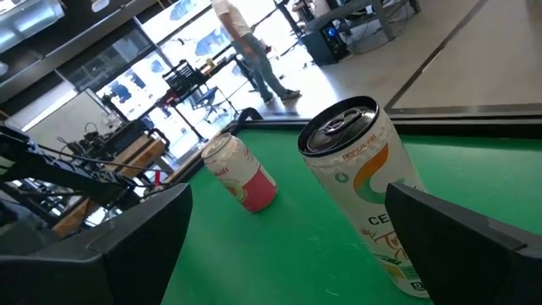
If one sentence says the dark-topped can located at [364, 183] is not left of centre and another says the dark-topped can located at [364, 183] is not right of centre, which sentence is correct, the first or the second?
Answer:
The first.
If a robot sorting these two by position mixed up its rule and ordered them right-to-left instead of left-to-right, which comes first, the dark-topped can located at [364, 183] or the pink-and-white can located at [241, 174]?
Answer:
The dark-topped can.
